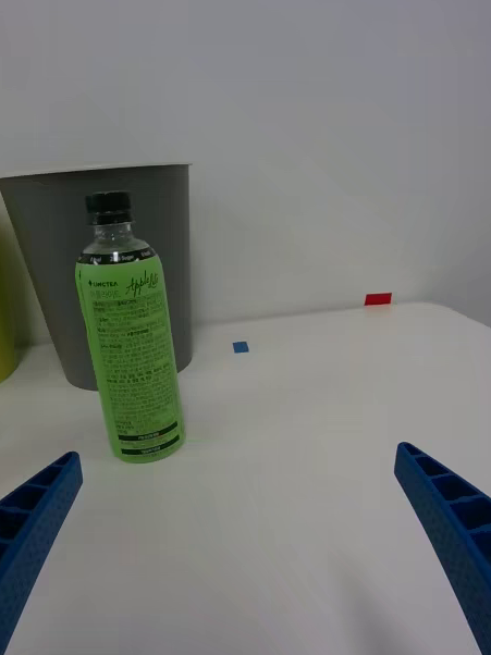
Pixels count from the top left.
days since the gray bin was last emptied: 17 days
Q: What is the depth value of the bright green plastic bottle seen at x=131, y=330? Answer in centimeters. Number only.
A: 30.2
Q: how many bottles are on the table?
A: there is one bottle.
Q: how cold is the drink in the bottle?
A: can't tell from the photo
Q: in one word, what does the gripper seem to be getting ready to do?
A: grasping
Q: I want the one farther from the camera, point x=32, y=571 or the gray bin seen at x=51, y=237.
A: gray bin seen at x=51, y=237
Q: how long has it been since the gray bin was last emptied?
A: 17 days
